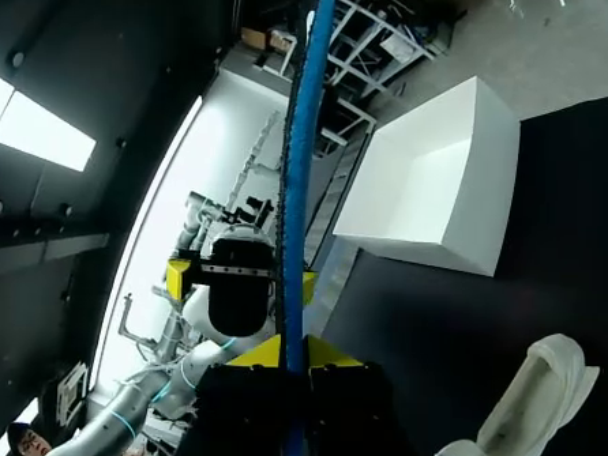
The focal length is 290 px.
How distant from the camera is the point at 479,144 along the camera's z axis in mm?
352

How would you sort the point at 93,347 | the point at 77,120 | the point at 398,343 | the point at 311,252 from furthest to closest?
the point at 93,347 → the point at 77,120 → the point at 311,252 → the point at 398,343

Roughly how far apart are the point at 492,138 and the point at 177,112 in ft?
16.323

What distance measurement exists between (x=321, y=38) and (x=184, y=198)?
4.796 m

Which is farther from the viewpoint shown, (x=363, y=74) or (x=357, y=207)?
(x=363, y=74)

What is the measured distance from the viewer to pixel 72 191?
2977 millimetres

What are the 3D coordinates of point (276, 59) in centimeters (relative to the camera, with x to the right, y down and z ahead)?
(-47.5, -300.2, 443.9)

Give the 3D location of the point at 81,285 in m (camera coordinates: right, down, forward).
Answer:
(-4.022, 1.028, 3.957)

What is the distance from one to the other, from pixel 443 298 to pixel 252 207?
11.918ft

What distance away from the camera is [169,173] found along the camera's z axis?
4.377 m

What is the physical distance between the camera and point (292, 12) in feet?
8.995

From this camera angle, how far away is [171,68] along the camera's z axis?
410.4 centimetres

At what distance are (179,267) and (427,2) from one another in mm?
3864

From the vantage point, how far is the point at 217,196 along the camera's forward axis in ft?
14.871

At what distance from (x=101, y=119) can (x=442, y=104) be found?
13.333 feet

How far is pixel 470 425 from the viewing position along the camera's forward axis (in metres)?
0.275

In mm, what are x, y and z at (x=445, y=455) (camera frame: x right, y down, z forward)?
(129, 203, 172)

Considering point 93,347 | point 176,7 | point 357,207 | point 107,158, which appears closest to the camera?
point 357,207

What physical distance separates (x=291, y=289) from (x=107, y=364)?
19.821ft

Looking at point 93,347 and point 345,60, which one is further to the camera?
point 93,347

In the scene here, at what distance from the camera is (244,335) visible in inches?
12.12

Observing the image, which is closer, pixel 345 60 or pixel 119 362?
pixel 345 60

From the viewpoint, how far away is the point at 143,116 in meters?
4.144
